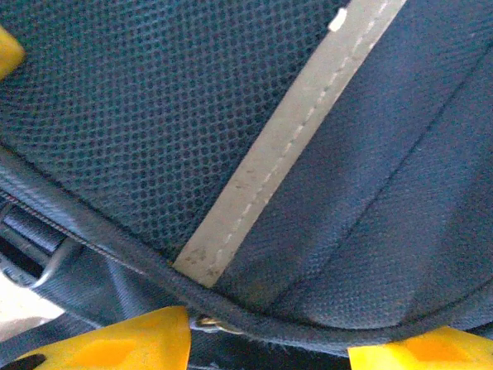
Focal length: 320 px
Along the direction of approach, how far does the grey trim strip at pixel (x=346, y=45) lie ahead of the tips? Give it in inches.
Roughly 0.5 in

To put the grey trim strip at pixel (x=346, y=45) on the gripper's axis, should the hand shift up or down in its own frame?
Up

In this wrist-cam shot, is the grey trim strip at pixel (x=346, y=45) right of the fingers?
Yes

